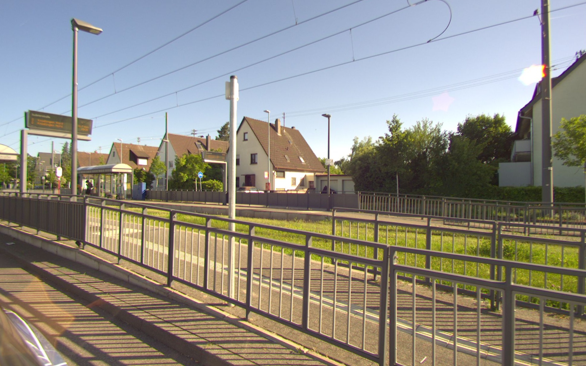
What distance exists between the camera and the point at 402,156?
64.7 feet

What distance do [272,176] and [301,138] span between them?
1322 centimetres

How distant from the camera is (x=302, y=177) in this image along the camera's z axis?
41924 millimetres

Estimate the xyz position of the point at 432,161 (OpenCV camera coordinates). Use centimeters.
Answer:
(934, -141, 2156)

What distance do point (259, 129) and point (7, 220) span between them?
32944mm

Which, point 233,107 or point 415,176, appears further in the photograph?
point 415,176

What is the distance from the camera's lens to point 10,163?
15.9 meters

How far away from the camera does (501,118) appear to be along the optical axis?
36.1 m

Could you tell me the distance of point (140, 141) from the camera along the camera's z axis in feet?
219

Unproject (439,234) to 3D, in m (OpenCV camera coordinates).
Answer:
(4.32, 1.47, 9.49)

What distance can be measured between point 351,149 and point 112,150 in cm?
4982

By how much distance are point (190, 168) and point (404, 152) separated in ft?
72.1

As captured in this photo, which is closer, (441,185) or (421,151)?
(441,185)

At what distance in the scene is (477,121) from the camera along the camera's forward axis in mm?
37686

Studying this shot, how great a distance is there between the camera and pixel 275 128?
4345cm

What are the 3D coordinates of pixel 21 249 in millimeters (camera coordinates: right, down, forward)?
(-5976, 1421, 6906)

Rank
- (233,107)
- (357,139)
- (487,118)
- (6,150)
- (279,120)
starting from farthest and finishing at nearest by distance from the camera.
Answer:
(357,139) > (279,120) > (487,118) > (6,150) > (233,107)

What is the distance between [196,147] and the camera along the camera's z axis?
53730mm

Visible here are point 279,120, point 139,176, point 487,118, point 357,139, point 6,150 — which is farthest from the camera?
point 357,139

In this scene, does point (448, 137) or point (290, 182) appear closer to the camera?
point (448, 137)

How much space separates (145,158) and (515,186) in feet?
200

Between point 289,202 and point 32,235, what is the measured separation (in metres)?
11.4

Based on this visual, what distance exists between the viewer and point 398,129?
20.0m
